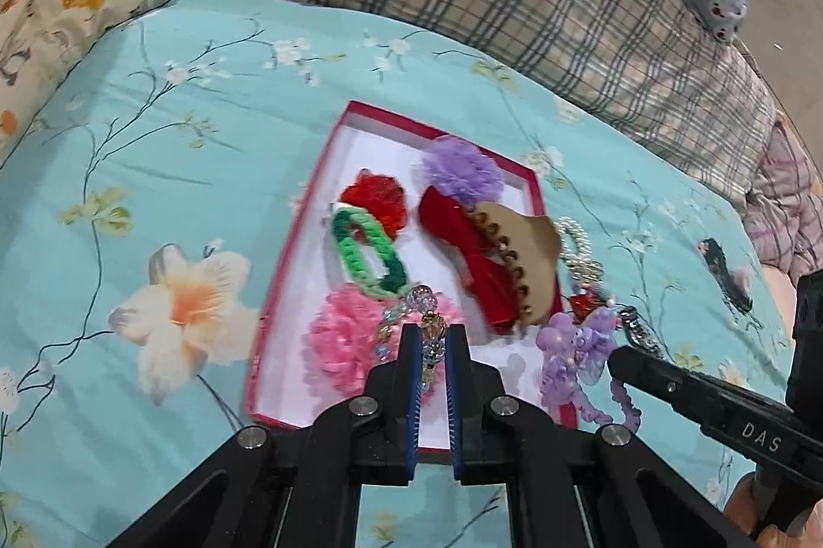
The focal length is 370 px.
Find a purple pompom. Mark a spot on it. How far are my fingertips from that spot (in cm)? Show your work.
Where the fingertips would meet: pixel (430, 336), depth ≈ 13.1 cm
Purple pompom: pixel (456, 167), depth ≈ 32.7 cm
Ahead = object depth - fingertip depth = 32.7 - 13.1 = 19.6 cm
Right of the fingertips ≈ 2.3 cm
Down from the fingertips ≈ -10.2 cm
Distance = √(ahead² + right² + down²) = √(19.6² + 2.3² + (-10.2)²) = 22.2 cm
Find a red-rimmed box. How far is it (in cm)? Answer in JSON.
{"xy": [287, 390], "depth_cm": 18.5}
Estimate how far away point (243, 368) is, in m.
0.18
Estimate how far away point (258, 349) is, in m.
0.17
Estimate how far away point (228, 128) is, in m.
0.28
